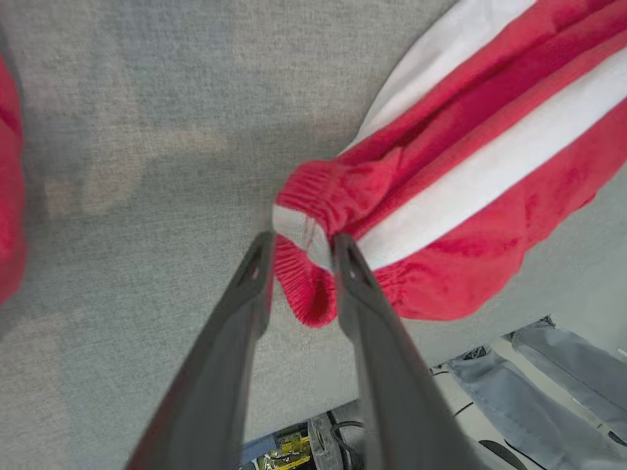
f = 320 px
more remote of the spot at (436,328) and the spot at (178,117):
the spot at (436,328)
more remote of the spot at (506,45) and the spot at (472,321):
the spot at (472,321)
more remote of the spot at (451,25) and the spot at (531,132):
the spot at (451,25)
the spot at (330,56) distance from lens:
131 millimetres
range the spot at (330,56) to the spot at (178,117):
67 millimetres
